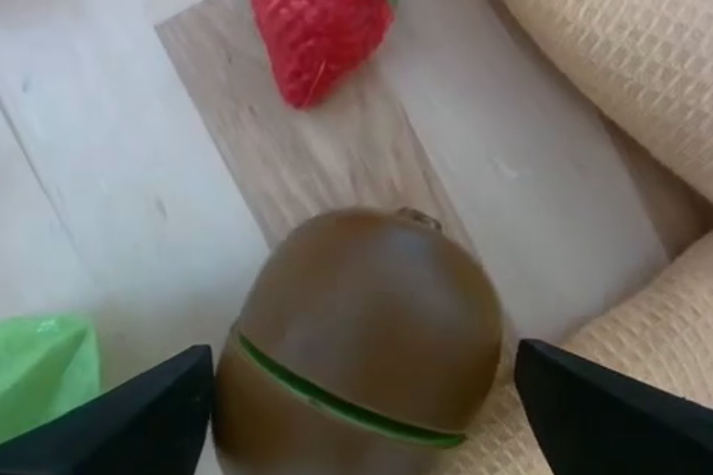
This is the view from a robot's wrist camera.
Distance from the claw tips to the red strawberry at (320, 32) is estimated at 7.0 cm.
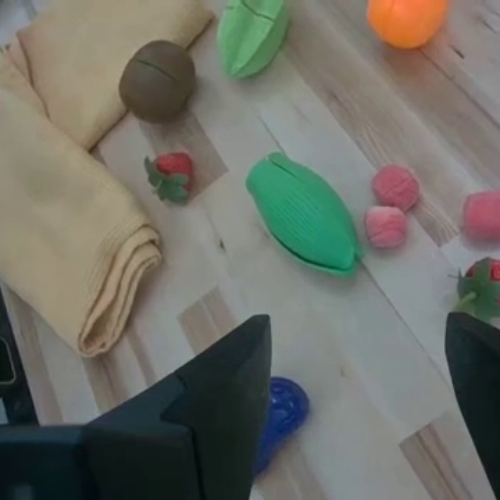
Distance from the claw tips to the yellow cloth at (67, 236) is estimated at 33.1 cm.
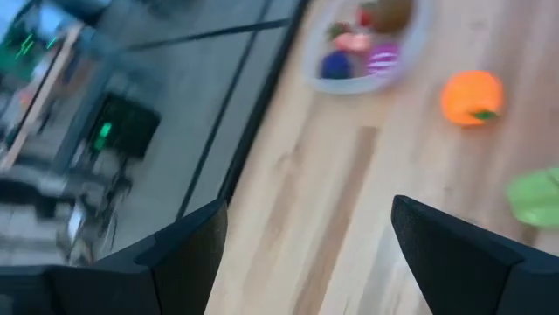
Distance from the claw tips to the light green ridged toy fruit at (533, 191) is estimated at 24.2 cm.
